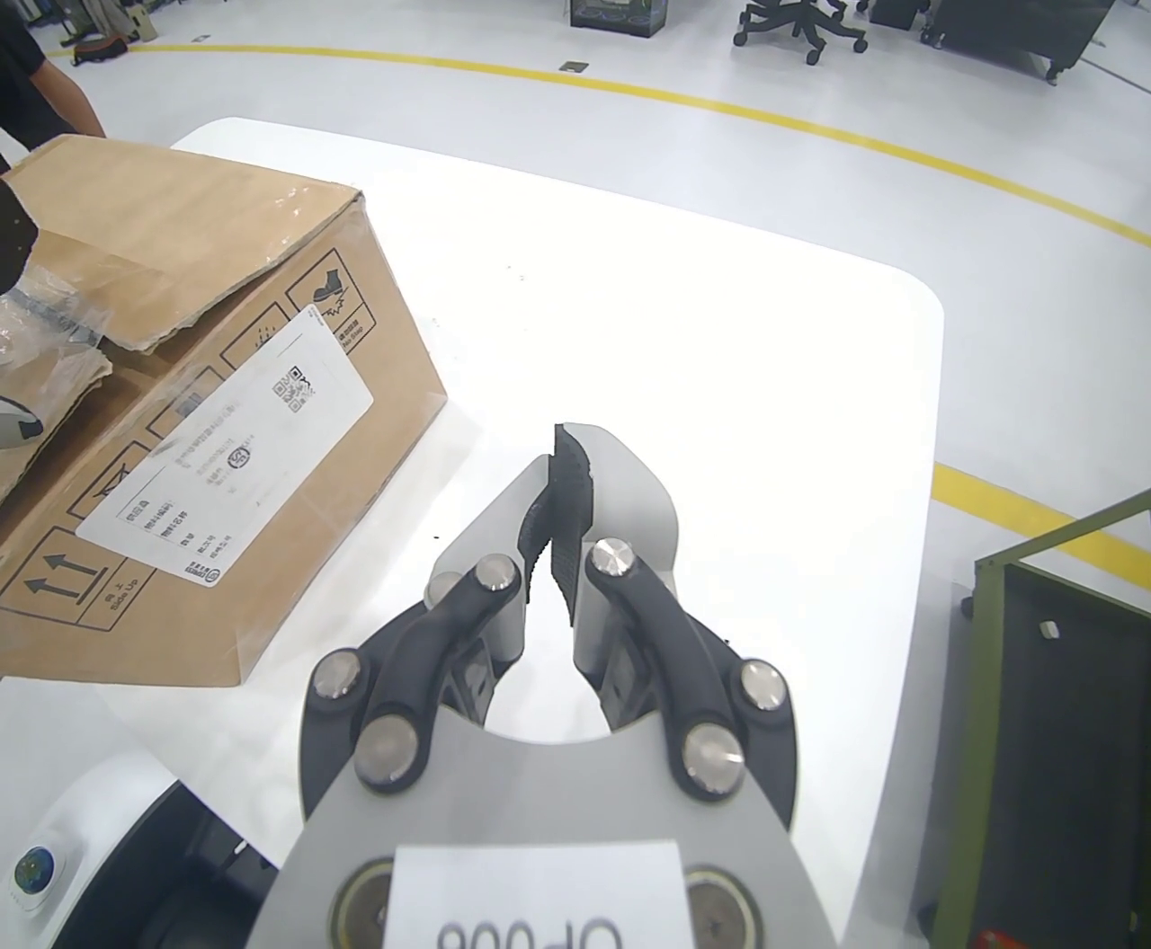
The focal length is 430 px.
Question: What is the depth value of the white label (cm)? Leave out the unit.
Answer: 19

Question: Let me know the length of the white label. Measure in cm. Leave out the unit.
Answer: 13

